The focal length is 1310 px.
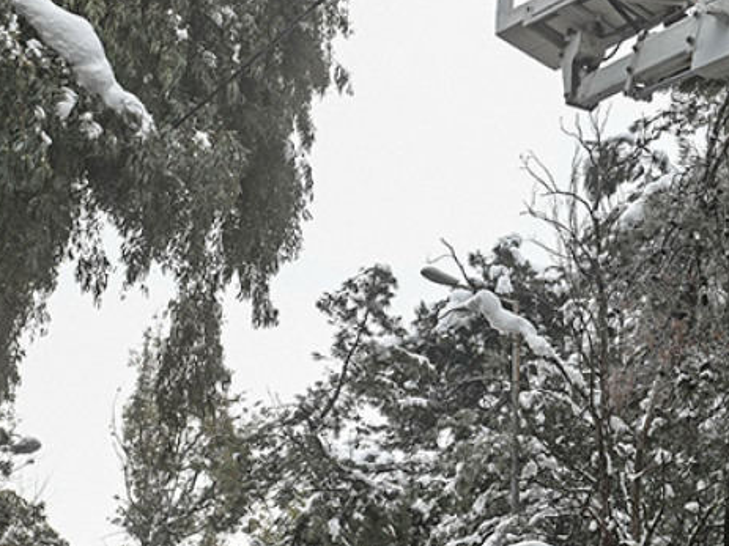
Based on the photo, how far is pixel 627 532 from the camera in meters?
15.5

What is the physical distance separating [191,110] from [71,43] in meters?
1.54

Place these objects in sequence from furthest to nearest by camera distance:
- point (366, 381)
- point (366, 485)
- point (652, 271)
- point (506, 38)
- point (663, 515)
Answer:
point (366, 381), point (366, 485), point (663, 515), point (652, 271), point (506, 38)

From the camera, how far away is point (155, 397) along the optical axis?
1625cm

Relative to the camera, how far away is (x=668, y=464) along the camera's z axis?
16270 mm

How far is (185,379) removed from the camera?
15.9 m

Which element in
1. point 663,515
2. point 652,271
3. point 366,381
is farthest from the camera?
point 366,381

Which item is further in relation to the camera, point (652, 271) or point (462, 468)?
point (462, 468)

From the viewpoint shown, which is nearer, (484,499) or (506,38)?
(506,38)

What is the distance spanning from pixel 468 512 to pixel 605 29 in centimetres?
1310

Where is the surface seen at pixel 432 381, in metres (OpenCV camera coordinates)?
(1.65, 2.63, 31.68)

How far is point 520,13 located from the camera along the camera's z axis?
6.82 m

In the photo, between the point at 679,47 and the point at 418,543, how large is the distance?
18.8 meters

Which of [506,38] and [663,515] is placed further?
[663,515]

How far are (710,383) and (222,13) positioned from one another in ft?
22.4

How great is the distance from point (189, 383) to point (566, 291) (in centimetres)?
652

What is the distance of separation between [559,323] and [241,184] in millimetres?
7473

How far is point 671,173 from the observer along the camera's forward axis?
14694 mm

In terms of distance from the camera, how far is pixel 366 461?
75.7 feet

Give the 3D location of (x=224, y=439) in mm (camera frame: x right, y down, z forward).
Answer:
(-2779, 3366, 26667)

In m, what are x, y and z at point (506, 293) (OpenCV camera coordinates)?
(2.01, 0.29, 18.48)

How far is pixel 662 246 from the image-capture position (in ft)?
42.9

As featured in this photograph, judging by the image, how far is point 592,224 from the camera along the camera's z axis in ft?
54.7
